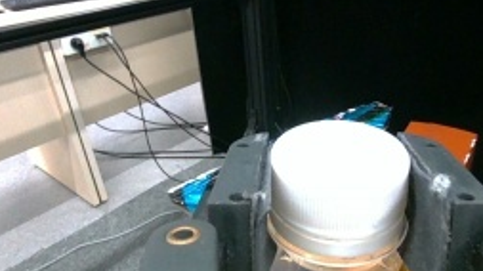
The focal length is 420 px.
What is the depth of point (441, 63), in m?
1.07
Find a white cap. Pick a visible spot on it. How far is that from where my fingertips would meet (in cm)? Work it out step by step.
Where the fingertips would meet: pixel (334, 164), depth ≈ 11.4 cm
White cap: pixel (340, 161), depth ≈ 9.1 cm
Forward = object depth − fingertip depth = 9.1 − 11.4 = -2.3 cm
Right of the fingertips ≈ -0.1 cm
Down from the fingertips ≈ -0.2 cm
Total distance = √(forward² + right² + down²) = √((-2.3)² + (-0.1)² + (-0.2)²) = 2.3 cm
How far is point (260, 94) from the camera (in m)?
1.42
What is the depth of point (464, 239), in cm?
7.8
